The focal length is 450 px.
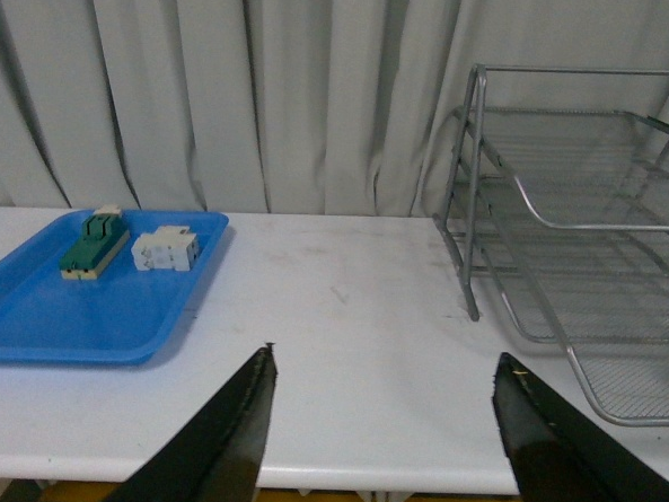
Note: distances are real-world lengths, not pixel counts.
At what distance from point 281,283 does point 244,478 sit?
0.522 meters

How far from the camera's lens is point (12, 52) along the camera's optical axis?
648 millimetres

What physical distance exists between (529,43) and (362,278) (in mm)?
390

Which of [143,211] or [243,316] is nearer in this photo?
[243,316]

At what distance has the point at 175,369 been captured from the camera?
1.516 ft

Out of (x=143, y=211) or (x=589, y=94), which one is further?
(x=143, y=211)

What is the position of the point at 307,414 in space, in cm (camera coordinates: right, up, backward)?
(-2.5, -15.2, -41.5)

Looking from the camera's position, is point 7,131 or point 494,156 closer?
point 494,156

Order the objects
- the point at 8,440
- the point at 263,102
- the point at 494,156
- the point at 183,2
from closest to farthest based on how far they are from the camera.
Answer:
1. the point at 8,440
2. the point at 494,156
3. the point at 183,2
4. the point at 263,102

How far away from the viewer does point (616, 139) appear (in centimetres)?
66.4

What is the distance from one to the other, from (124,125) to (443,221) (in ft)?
1.701

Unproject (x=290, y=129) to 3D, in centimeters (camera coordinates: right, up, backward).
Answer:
(-6.7, 18.5, -68.6)

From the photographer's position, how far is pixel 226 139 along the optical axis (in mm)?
694

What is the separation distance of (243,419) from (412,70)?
24.67 inches

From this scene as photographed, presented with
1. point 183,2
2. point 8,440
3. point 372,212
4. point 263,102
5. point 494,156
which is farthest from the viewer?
point 372,212

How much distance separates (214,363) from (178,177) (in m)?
0.379

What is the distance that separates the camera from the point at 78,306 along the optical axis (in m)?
0.554

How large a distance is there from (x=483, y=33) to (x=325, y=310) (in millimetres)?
424

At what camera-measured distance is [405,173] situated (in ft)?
2.339

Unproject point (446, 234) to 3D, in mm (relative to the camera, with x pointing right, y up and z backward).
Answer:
(174, 26, -703)

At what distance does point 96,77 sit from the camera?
0.650m

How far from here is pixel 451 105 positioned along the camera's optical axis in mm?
649

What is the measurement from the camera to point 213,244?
65.0 centimetres
